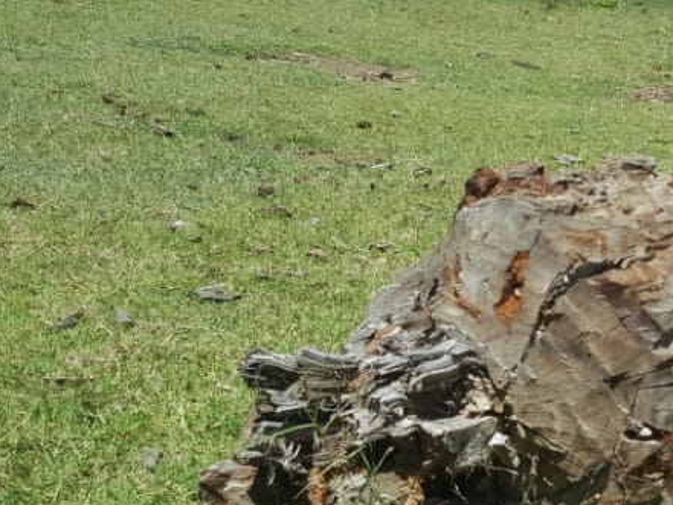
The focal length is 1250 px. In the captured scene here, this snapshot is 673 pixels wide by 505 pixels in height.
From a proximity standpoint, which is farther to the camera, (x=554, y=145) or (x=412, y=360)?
(x=554, y=145)

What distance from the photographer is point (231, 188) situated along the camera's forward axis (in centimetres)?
997

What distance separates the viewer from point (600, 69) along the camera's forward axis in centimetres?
1715

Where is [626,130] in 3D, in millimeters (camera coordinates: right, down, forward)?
(2967, -1265, 12628)

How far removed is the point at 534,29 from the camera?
21.3 m

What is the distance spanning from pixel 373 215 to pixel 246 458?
4.77 m

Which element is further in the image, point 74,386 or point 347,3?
point 347,3

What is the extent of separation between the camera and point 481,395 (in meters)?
4.03

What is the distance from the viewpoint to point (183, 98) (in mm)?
13288

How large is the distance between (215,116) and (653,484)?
9201mm

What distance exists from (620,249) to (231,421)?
215cm

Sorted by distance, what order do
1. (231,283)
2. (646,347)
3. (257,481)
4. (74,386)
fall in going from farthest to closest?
(231,283)
(74,386)
(257,481)
(646,347)

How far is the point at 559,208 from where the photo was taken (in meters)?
4.53

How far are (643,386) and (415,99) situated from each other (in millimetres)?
10448

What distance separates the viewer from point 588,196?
4888 millimetres

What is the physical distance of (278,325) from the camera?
22.5 ft

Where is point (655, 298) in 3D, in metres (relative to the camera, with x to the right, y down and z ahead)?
(1.06, 0.15, 4.09)

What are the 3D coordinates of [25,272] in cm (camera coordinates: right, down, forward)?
(-176, 12, 776)

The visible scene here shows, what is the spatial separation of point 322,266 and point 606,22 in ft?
54.1

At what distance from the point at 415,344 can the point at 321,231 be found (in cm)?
465

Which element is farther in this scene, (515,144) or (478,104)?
(478,104)

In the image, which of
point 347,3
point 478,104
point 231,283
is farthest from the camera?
point 347,3

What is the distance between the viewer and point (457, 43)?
1898cm
